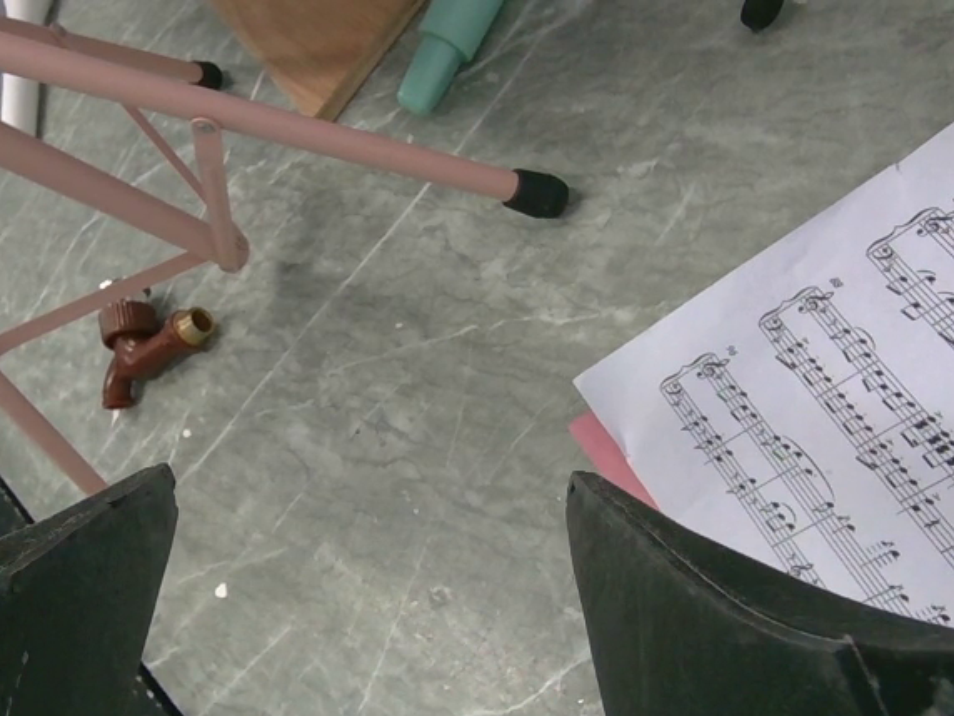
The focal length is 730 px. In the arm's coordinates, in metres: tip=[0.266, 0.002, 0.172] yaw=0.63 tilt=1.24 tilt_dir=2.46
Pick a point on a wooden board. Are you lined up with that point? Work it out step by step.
Wooden board: pixel (319, 40)
Where the gripper would land, going straight down: (642, 545)
Gap right in the picture ≈ -0.164 m
Gap up in the picture ≈ 0.315 m
Picture right, in the arm's axes = (cos(yaw), sin(yaw)) = (cos(0.63), sin(0.63)) = (0.808, 0.589)
Picture up, in the arm's axes = (-sin(yaw), cos(yaw)) = (-0.589, 0.808)
Move = gap right × picture right + gap up × picture up = -0.164 × (0.808, 0.589) + 0.315 × (-0.589, 0.808) = (-0.318, 0.158) m
New position = tip + move = (0.266, 0.002) + (-0.318, 0.158) = (-0.052, 0.160) m
Length of the move = √((-0.318)² + 0.158²) = 0.355 m
Lined up (within 0.02 m)? 0.355 ≥ 0.02, so no
